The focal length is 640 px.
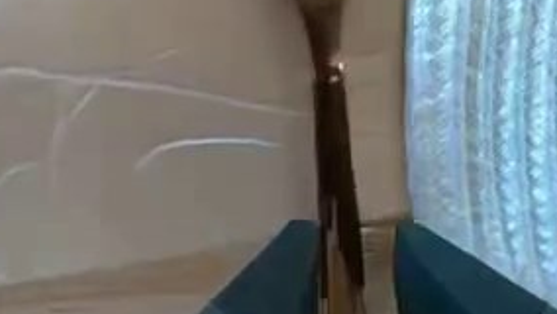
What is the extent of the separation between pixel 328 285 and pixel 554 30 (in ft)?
0.173

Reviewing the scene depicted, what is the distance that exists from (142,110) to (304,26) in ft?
0.089

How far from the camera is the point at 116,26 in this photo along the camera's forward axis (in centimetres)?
9.0

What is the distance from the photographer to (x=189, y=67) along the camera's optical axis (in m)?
0.092

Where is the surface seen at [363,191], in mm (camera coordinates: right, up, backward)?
(13, -5, -100)

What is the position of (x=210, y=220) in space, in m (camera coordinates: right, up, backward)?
(-0.011, -0.010, -0.103)

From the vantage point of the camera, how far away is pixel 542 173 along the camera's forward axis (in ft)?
0.332

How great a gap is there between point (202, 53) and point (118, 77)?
1.3 centimetres

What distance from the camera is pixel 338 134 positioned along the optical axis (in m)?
0.097

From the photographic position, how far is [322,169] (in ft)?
0.325

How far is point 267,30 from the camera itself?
0.091m

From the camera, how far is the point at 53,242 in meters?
0.102

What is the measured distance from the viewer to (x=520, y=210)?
10.4 centimetres

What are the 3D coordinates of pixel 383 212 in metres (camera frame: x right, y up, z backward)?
(0.017, -0.009, -0.101)

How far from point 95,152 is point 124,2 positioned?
2.4 centimetres

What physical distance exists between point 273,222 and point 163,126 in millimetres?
24

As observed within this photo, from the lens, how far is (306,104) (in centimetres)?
9.5

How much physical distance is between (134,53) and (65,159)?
0.020 meters
